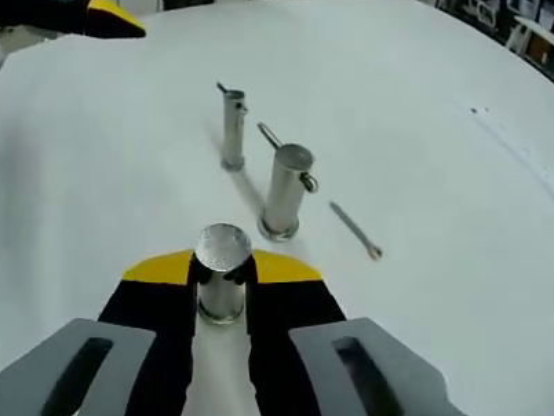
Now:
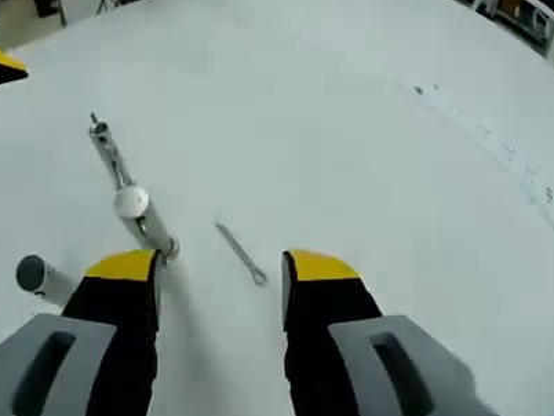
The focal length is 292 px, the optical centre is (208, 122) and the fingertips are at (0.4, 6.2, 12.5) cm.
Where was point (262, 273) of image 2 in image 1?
[377, 248]
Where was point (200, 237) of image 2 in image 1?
[316, 215]
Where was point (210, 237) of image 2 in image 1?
[327, 215]
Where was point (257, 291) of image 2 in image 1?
[371, 265]
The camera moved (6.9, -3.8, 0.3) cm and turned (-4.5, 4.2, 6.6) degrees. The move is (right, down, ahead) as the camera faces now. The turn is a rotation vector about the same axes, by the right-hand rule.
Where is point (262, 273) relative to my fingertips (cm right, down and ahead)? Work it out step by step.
Same point in image 1: (377, 248)
Lens distortion: too large to triangulate
Estimated depth ≈ 16.1 cm
Right of the camera ≈ 3.3 cm
Down from the camera ≈ 9.3 cm
From the fingertips = (right, down, depth) - fingertips = (3.3, 9.3, 16.1) - (0.4, 6.2, 12.5) = (2.9, 3.1, 3.6) cm
Would the fingertips close on that exact spot? no
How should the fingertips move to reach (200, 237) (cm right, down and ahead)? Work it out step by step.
Same point in image 1: (316, 215)
Lens distortion: too large to triangulate
Estimated depth ≈ 18.5 cm
Right of the camera ≈ -0.5 cm
Down from the camera ≈ 7.7 cm
From the fingertips = (right, down, depth) - fingertips = (-0.5, 7.7, 18.5) - (0.4, 6.2, 12.5) = (-0.9, 1.5, 6.0) cm
Would the fingertips close on that exact spot? no
